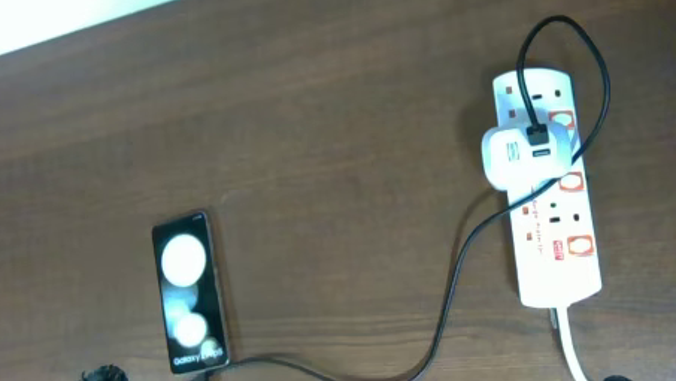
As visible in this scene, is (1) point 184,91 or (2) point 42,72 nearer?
(1) point 184,91

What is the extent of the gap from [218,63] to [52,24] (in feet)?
0.78

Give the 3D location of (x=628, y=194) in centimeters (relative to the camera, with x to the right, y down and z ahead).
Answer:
(25.3, 0.4, 40.4)

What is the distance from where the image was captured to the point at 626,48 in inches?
16.80

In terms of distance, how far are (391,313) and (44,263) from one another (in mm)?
440

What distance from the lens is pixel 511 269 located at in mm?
424

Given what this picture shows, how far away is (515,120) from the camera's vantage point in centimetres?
42.1

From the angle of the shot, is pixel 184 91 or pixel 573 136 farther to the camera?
pixel 184 91

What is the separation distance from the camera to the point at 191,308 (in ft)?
1.69

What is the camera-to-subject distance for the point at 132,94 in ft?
2.00

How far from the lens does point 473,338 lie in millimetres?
424

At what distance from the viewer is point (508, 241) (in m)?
0.43

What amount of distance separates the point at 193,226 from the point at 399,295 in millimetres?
238

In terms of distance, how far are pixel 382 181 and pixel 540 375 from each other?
0.749 feet

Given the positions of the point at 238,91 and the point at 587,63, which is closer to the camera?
the point at 587,63

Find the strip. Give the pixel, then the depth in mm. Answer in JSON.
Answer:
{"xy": [558, 227], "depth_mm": 394}

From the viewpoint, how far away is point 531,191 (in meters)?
0.40

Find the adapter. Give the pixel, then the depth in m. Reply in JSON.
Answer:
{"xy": [509, 153], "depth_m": 0.386}

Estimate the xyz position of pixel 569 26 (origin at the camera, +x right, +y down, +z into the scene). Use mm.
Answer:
(217, -153, 447)
